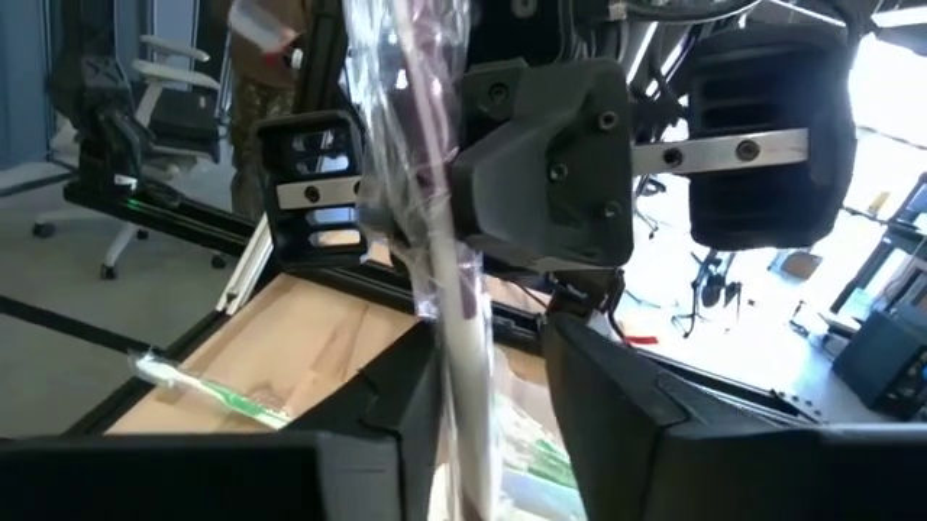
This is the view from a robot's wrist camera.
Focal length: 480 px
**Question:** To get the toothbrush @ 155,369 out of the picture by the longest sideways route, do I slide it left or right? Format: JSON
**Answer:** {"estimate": "right"}

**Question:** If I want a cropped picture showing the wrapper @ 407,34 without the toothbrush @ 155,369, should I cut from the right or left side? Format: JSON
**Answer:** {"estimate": "left"}

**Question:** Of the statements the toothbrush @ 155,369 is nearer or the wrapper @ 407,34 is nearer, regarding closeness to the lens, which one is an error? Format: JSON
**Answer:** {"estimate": "the toothbrush is nearer"}

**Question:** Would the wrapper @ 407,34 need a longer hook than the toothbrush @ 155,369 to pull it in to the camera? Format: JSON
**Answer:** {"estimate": "no"}

